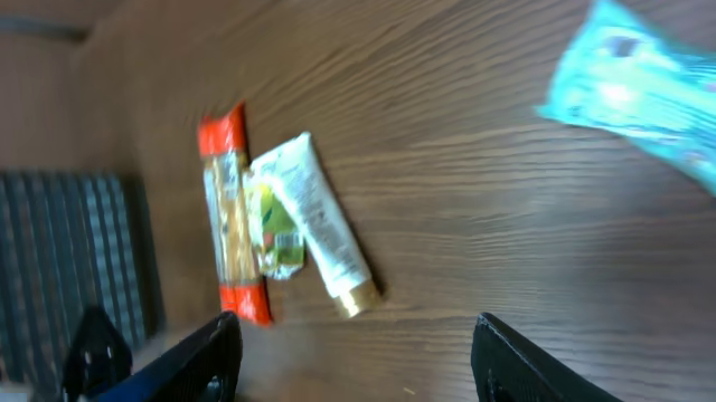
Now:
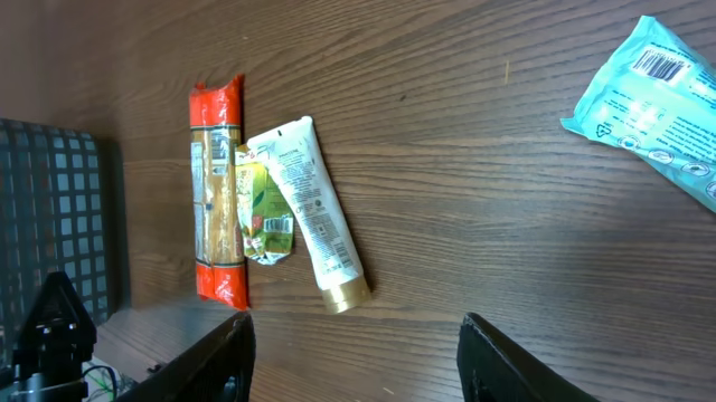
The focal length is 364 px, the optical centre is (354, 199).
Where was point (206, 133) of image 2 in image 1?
[215, 161]
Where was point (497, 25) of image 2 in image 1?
[467, 25]
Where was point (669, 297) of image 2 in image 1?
[667, 270]
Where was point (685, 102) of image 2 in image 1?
[649, 76]
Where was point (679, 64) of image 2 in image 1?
[637, 41]
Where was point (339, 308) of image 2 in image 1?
[350, 313]
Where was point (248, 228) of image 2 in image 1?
[261, 245]
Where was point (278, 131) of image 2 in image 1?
[278, 151]
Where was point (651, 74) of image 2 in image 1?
[613, 53]
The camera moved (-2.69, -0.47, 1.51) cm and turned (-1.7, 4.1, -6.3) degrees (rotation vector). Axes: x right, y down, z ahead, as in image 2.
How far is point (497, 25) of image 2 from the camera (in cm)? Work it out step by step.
Same point in image 1: (467, 25)
Lens distortion: small
With the camera's turn undone = (467, 25) rotated by (1.7, -4.1, 6.3) degrees = (459, 27)
Parallax in x = 459 − 497 = -38 px
Pixels from centre = 459 − 354 = 105 px
Depth = (focal length × move right − pixels from centre × move ahead) ÷ parallax = (364 × (-2.69) − 105 × 1.51) ÷ (-38) = (-979.16 − 158.55) ÷ (-38) = -1137.71 ÷ (-38) = 29.9 cm
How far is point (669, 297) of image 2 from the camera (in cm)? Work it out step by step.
Same point in image 1: (667, 270)
Lens distortion: small
With the camera's turn undone = (667, 270) rotated by (1.7, -4.1, 6.3) degrees = (614, 286)
Parallax in x = 614 − 669 = -55 px
Pixels from centre = 614 − 354 = 260 px
Depth = (focal length × move right − pixels from centre × move ahead) ÷ parallax = (364 × (-2.69) − 260 × 1.51) ÷ (-55) = (-979.16 − 392.6) ÷ (-55) = -1371.76 ÷ (-55) = 24.9 cm
